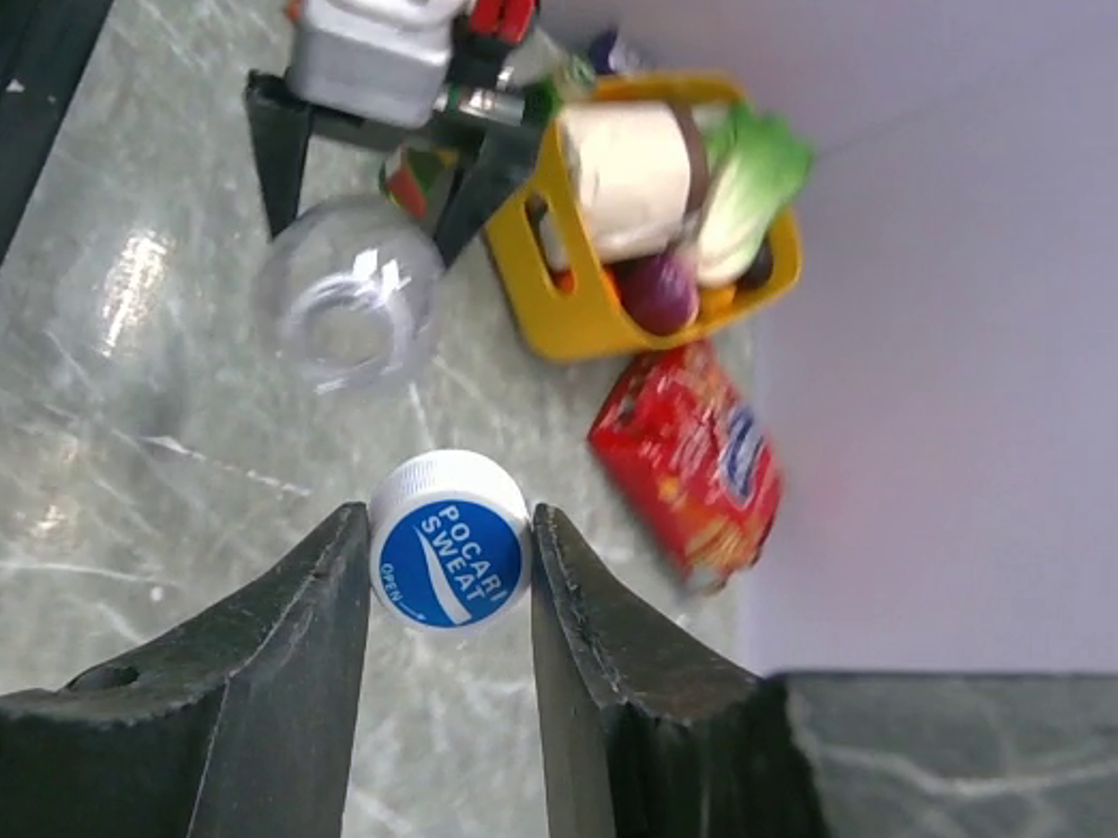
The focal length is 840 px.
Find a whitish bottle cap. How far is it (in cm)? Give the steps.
Position in the image: (450, 517)
Endpoints: (449, 451), (449, 629)
Size in the image = 629 - 451 = 178 px
Real size ~ 3.0 cm
Depth = focal length * real size / size in the image = 840 * 3.0 / 178 = 14.2 cm
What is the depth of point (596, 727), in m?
0.06
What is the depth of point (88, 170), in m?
0.50
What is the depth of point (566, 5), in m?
0.82
